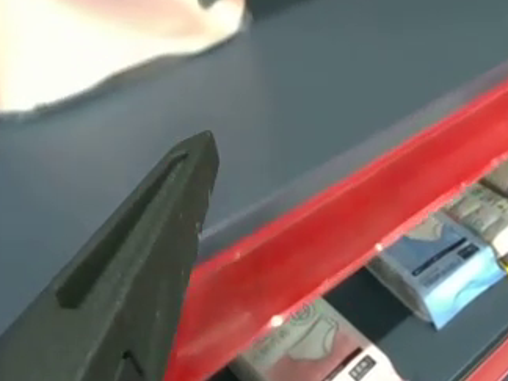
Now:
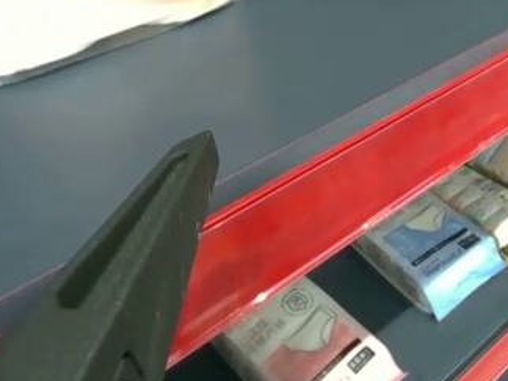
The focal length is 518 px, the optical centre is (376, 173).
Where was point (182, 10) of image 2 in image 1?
[192, 43]
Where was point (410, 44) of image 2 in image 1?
[409, 78]
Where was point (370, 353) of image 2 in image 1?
[371, 362]
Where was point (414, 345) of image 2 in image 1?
[414, 353]
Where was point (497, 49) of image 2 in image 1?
[493, 82]
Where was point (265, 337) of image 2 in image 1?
[269, 346]
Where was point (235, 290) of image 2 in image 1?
[246, 319]
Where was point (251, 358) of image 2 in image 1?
[255, 366]
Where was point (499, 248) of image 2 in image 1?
[497, 258]
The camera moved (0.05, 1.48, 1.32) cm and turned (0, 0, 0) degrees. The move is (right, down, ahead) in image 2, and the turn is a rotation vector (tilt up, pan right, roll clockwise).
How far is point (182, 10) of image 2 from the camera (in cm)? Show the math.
Same point in image 1: (192, 43)
Lens distortion: small
With the camera's turn undone = (192, 43) rotated by (0, 0, 0) degrees = (192, 43)
Disparity in y = 43 - 10 = 33 px
Pixels from centre = 43 - 173 = -130 px
Depth = (focal length * move down - pixels from centre * move ahead) / disparity = (518 * 1.48 - (-130) * 1.32) / 33 = (766.64 - (-171.6)) / 33 = 938.24 / 33 = 28.4 cm
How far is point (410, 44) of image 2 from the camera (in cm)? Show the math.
Same point in image 1: (409, 78)
Lens distortion: small
With the camera's turn undone = (409, 78) rotated by (0, 0, 0) degrees = (409, 78)
Disparity in y = 78 - 44 = 34 px
Pixels from centre = 78 - 173 = -95 px
Depth = (focal length * move down - pixels from centre * move ahead) / disparity = (518 * 1.48 - (-95) * 1.32) / 34 = (766.64 - (-125.4)) / 34 = 892.04 / 34 = 26.2 cm
